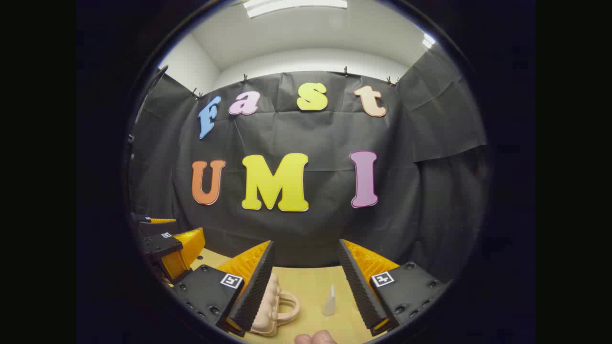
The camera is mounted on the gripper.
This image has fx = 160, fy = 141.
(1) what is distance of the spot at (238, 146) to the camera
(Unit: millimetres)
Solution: 875 millimetres.
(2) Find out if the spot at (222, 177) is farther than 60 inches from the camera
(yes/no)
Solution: No.
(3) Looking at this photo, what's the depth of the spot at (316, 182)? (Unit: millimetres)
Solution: 828 millimetres.
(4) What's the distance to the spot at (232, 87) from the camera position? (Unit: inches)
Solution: 36.0 inches.
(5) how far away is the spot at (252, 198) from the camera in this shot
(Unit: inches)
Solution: 33.1 inches.
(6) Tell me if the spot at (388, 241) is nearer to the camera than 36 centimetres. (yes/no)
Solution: No.
